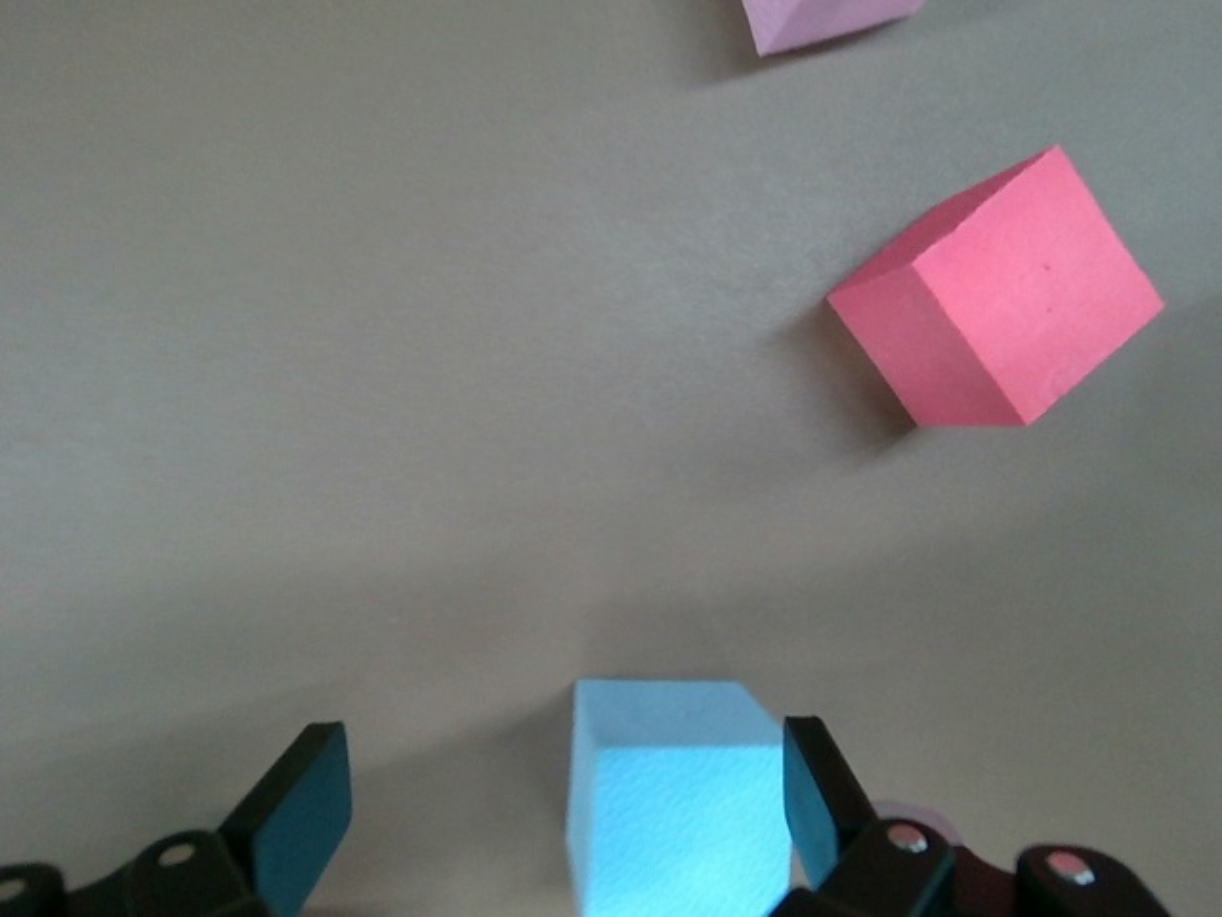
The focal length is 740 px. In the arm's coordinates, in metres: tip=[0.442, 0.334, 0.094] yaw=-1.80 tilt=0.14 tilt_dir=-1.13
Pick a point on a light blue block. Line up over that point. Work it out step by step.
Light blue block: pixel (676, 801)
Where the gripper would land: (553, 622)
Error right in the picture: about 0.031 m
Error up in the picture: about -0.037 m
Picture right, in the arm's axes = (cos(yaw), sin(yaw)) = (cos(-1.80), sin(-1.80)) = (-0.227, -0.974)
Picture up, in the arm's axes = (-sin(yaw), cos(yaw)) = (0.974, -0.227)
Move = error right * picture right + error up * picture up = 0.031 * (-0.227, -0.974) + (-0.037) * (0.974, -0.227) = (-0.043, -0.022) m
Goal = tip + move = (0.442, 0.334) + (-0.043, -0.022) = (0.399, 0.312) m
Length of the move = sqrt((-0.043)^2 + (-0.022)^2) = 0.048 m
Lined up to begin with (within 0.02 m)? 0.048 >= 0.02, so no
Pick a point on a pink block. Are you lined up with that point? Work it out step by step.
Pink block: pixel (1012, 287)
Where the gripper would land: (553, 622)
Error right in the picture: about 0.136 m
Error up in the picture: about 0.108 m
Picture right, in the arm's axes = (cos(yaw), sin(yaw)) = (cos(-1.80), sin(-1.80)) = (-0.227, -0.974)
Picture up, in the arm's axes = (-sin(yaw), cos(yaw)) = (0.974, -0.227)
Move = error right * picture right + error up * picture up = 0.136 * (-0.227, -0.974) + 0.108 * (0.974, -0.227) = (0.074, -0.157) m
Goal = tip + move = (0.442, 0.334) + (0.074, -0.157) = (0.516, 0.177) m
Length of the move = sqrt(0.074^2 + (-0.157)^2) = 0.174 m
Lined up (within 0.02 m)? 0.174 >= 0.02, so no
